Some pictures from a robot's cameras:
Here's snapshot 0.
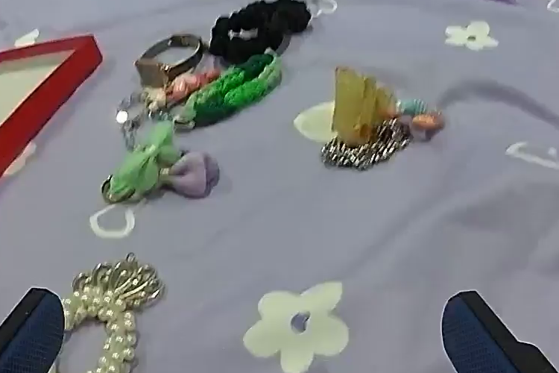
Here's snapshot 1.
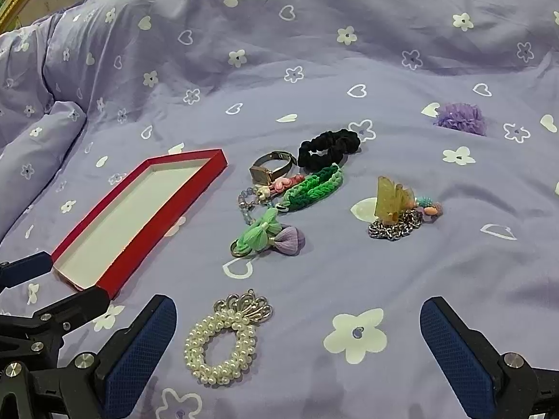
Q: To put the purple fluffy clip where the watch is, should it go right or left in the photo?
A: left
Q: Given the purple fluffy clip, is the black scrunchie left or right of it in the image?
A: left
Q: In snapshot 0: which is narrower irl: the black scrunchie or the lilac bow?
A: the lilac bow
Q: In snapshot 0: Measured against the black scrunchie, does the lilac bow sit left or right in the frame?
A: left
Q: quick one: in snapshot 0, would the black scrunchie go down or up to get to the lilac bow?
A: down
